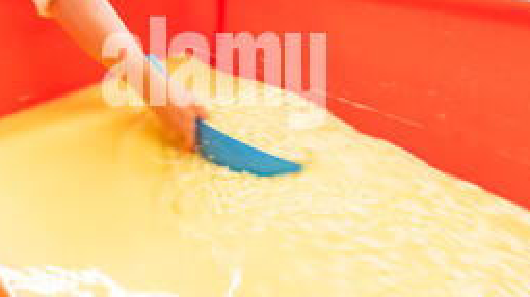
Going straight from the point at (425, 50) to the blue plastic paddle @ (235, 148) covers 419 mm.
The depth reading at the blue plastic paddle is 881 mm.
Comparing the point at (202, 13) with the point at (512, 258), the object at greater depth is the point at (202, 13).
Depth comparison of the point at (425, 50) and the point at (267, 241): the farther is the point at (425, 50).
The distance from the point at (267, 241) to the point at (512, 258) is 398 mm.
